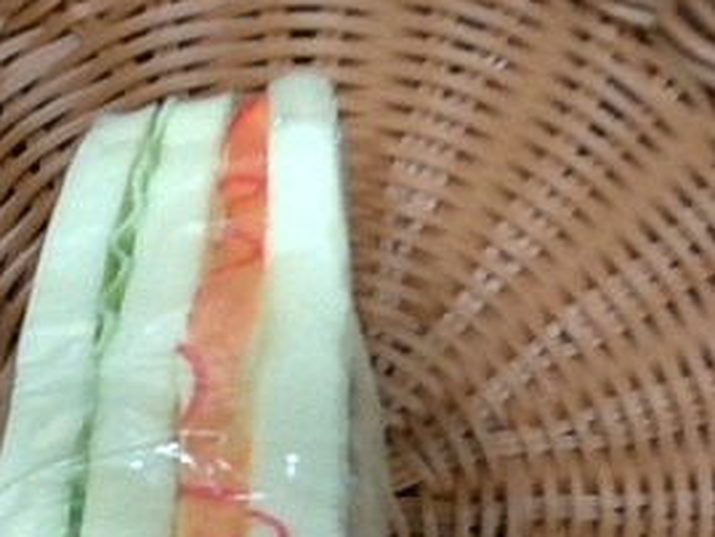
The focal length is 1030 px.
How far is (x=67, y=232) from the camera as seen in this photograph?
0.165m

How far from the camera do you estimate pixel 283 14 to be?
20.2 centimetres

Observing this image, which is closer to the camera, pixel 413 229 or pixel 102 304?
pixel 102 304

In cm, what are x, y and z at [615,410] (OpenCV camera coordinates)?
(5.1, 2.9, 20.8)

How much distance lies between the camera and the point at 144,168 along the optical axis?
171mm

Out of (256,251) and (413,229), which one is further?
(413,229)

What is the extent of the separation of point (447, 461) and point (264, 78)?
8.4 centimetres

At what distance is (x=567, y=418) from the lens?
208mm

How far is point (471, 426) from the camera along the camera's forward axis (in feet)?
0.686

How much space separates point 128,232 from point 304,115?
1.41 inches

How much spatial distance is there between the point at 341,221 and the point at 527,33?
0.064 metres

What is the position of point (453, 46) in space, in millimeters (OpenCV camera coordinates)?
(18, -42, 204)

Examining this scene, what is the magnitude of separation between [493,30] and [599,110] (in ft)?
0.083

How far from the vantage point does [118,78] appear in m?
0.204

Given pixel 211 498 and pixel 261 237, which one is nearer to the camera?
pixel 211 498

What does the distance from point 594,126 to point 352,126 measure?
0.152 feet

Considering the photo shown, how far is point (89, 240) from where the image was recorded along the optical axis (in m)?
0.162

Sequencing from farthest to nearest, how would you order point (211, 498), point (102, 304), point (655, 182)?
point (655, 182), point (102, 304), point (211, 498)

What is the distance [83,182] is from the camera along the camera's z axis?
0.173 m

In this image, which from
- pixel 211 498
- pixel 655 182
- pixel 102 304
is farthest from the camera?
pixel 655 182

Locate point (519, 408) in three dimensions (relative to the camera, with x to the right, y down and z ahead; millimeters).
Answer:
(33, 28, 208)

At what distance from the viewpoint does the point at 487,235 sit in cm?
20.5
